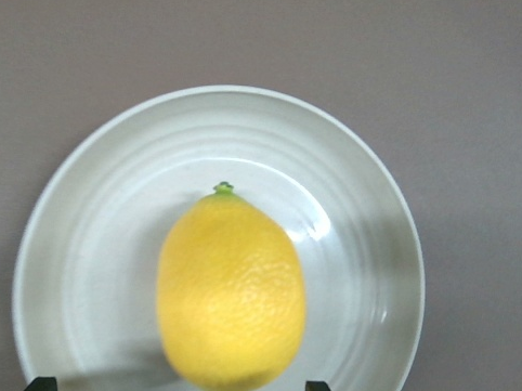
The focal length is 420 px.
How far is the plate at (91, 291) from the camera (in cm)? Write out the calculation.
True size ~ 18.8 cm
Edge pixels: (13, 291), (425, 291)
Apparent size = 425 - 13 = 412 px
Distance from the camera = focal length * true size / apparent size = 420 * 18.8 / 412 = 19.2 cm
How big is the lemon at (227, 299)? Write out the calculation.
True size ~ 6.9 cm
Edge pixels: (173, 368), (283, 230)
Apparent size = sqrt((283 - 173)**2 + (368 - 230)**2) = 176 px
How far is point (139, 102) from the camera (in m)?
0.21
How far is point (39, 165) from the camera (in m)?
0.20
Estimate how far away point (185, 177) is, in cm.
20.5
